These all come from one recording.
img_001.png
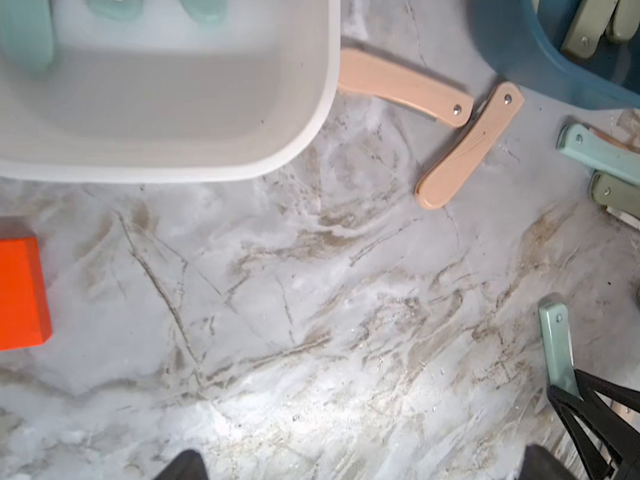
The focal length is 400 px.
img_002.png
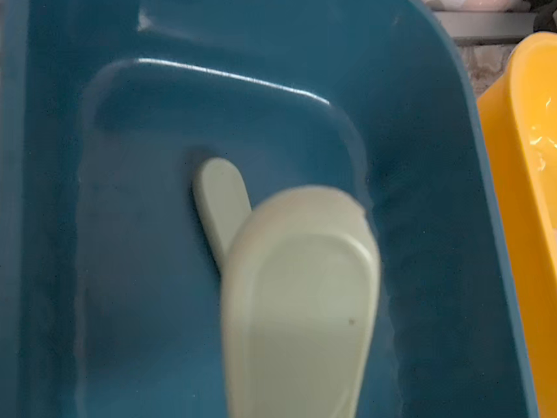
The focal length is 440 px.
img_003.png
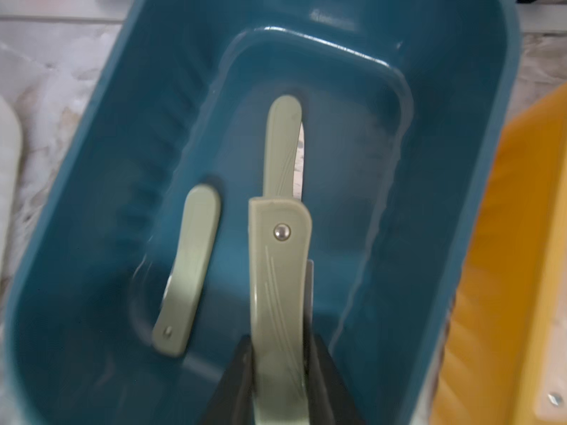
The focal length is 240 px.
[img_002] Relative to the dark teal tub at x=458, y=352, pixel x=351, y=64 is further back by 4.9 cm.
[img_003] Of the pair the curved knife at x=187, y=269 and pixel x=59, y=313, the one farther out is the curved knife at x=187, y=269.
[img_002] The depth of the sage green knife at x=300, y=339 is 6.2 cm.
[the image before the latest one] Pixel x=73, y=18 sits 16.8 cm from the camera.
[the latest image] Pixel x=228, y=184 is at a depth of 16.0 cm.
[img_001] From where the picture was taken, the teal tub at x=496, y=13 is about 21.1 cm away.
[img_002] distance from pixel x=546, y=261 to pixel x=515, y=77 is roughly 7.6 cm
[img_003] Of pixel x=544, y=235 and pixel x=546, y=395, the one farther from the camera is pixel x=546, y=395.
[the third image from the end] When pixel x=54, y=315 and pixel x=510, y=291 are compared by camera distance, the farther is pixel x=510, y=291.
